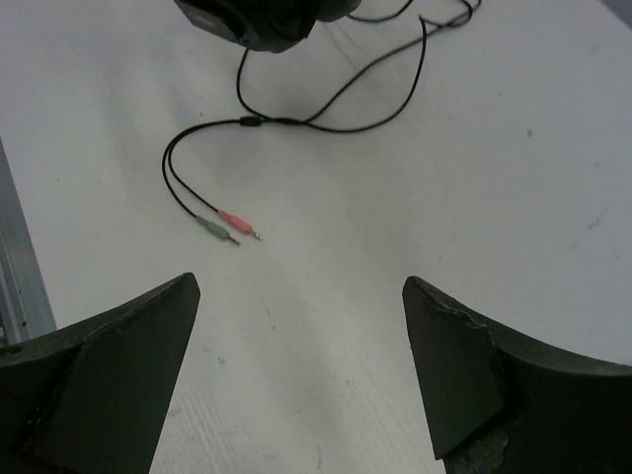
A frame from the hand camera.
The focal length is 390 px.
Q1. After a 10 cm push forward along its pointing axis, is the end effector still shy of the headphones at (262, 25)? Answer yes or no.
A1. Yes.

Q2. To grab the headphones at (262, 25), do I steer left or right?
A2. left

